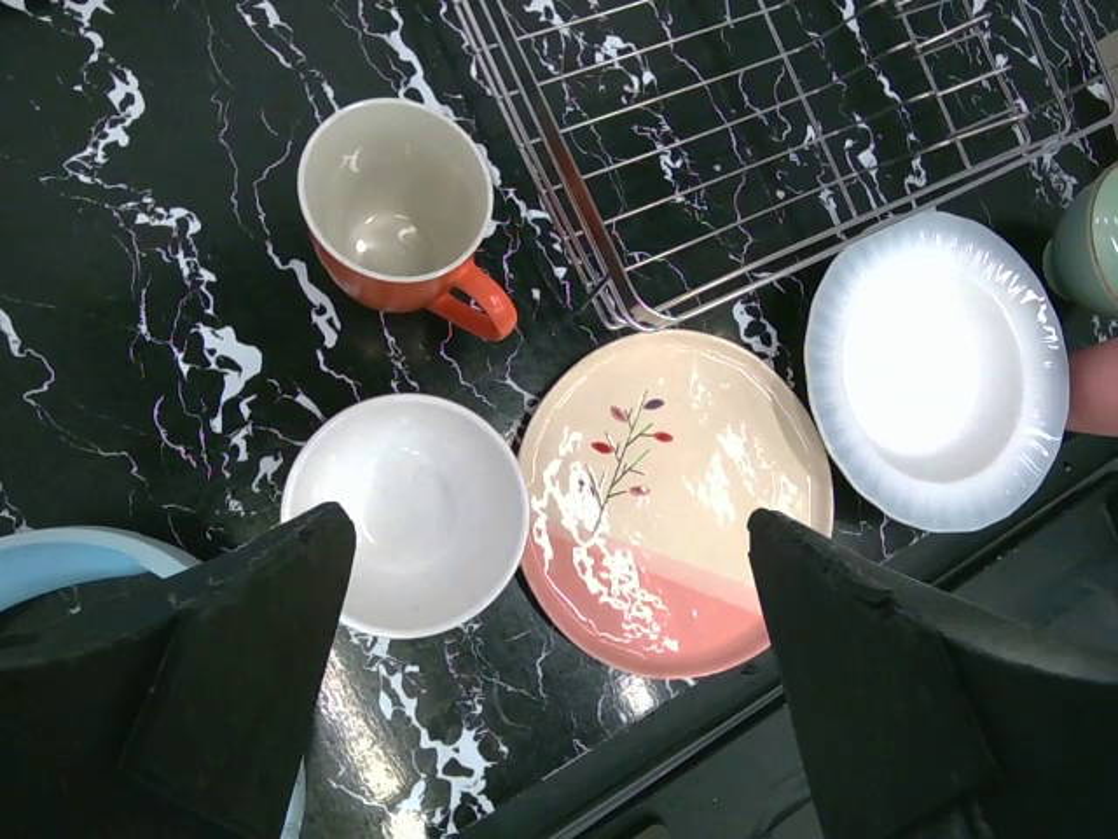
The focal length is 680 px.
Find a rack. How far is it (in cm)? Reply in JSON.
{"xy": [711, 144], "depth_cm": 45.2}
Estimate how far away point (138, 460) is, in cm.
34.9
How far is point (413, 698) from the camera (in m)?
0.376
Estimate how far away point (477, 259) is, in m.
0.404
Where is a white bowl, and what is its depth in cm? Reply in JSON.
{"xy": [425, 479], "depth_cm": 37.1}
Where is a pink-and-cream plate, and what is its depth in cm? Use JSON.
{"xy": [669, 436], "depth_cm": 42.0}
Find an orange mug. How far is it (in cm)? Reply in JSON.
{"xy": [393, 179], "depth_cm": 34.6}
